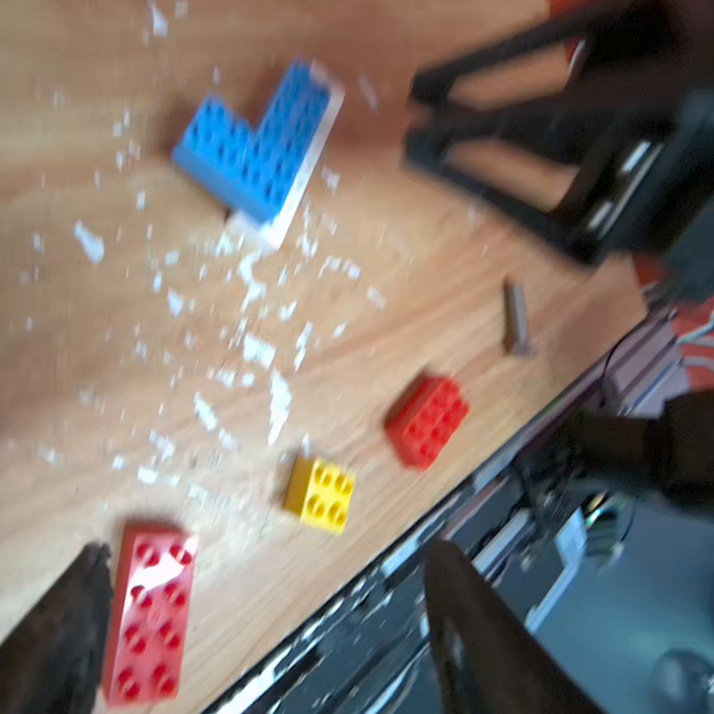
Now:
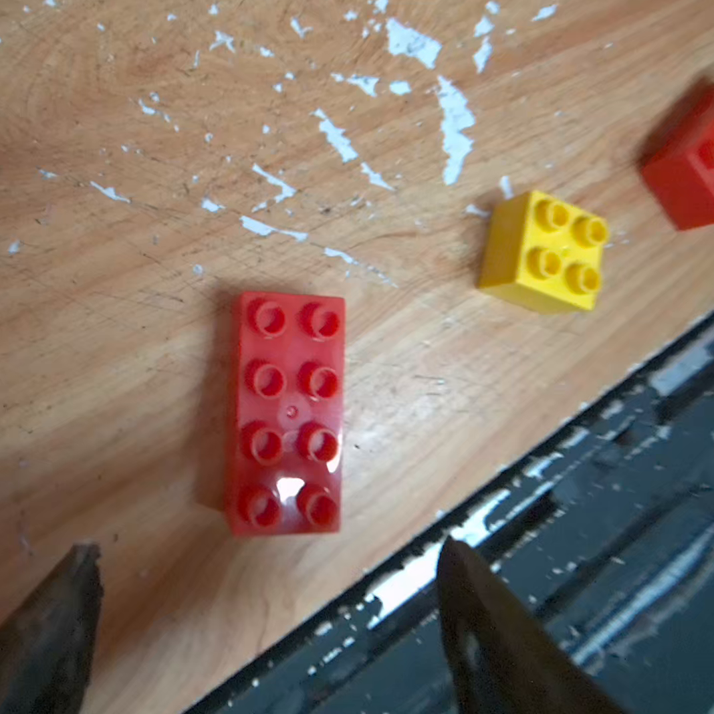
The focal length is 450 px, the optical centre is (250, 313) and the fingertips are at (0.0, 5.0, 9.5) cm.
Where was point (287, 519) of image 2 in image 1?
[145, 692]
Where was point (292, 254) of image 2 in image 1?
[169, 494]
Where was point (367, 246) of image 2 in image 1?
[217, 486]
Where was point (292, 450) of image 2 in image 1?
[154, 645]
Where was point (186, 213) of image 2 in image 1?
[102, 468]
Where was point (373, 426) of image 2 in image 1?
[207, 613]
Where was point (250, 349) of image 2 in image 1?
[134, 578]
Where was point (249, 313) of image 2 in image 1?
[137, 552]
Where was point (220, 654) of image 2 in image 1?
out of view
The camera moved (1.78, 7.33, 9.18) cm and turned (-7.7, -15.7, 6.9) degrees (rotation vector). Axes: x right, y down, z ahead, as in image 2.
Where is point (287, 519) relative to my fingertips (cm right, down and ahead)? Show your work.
Match in image 1: (145, 692)
Lens distortion: small, but non-square pixels can throw off triangulation
Depth by eye ≈ 12.3 cm
Right of the camera ≈ 1.0 cm
Down from the camera ≈ 5.3 cm
Offset = (right, down, depth) − fingertips = (1.0, 5.3, 12.3) − (0.0, 5.0, 9.5) = (1.0, 0.3, 2.8) cm
Between the fingers? no
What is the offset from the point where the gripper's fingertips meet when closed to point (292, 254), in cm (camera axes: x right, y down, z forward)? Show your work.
Match in image 1: (169, 494)
Lens distortion: small, but non-square pixels can throw off triangulation
Depth by eye ≈ 14.9 cm
Right of the camera ≈ 1.4 cm
Down from the camera ≈ -1.8 cm
Offset = (right, down, depth) − fingertips = (1.4, -1.8, 14.9) − (0.0, 5.0, 9.5) = (1.4, -6.8, 5.4) cm
Between the fingers? no
